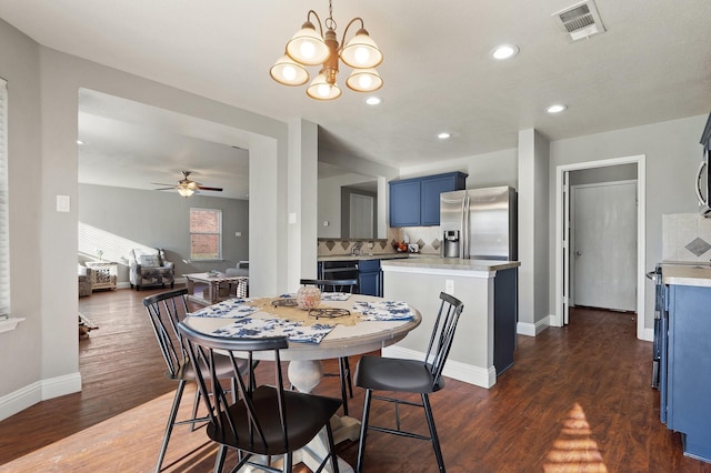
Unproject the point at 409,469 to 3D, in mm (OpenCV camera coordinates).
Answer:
(260, 1121, 1684)

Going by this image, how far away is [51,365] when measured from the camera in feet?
8.03

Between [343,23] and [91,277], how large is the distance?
796cm

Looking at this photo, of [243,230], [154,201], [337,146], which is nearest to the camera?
[337,146]

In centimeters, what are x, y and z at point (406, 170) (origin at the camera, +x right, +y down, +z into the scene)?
(92, -120, 636)

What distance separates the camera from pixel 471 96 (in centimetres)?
321

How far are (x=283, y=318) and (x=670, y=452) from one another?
212 cm

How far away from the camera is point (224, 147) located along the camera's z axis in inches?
200

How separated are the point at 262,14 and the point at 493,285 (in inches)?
94.0

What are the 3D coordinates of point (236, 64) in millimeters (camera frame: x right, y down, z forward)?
(-902, -1297, 2641)

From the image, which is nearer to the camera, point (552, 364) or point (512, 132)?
point (552, 364)

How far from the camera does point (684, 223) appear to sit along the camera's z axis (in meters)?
3.66

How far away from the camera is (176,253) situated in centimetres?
919

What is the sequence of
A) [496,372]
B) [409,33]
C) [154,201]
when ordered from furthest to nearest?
[154,201]
[496,372]
[409,33]

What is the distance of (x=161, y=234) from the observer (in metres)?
8.97

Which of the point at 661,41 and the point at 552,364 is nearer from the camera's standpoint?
the point at 661,41

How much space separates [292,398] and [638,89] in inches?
145

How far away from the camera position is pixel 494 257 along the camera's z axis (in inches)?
177

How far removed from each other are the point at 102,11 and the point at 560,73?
3169 millimetres

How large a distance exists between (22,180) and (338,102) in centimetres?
248

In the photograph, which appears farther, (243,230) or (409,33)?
(243,230)

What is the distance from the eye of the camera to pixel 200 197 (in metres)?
9.70

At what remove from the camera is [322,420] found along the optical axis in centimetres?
129
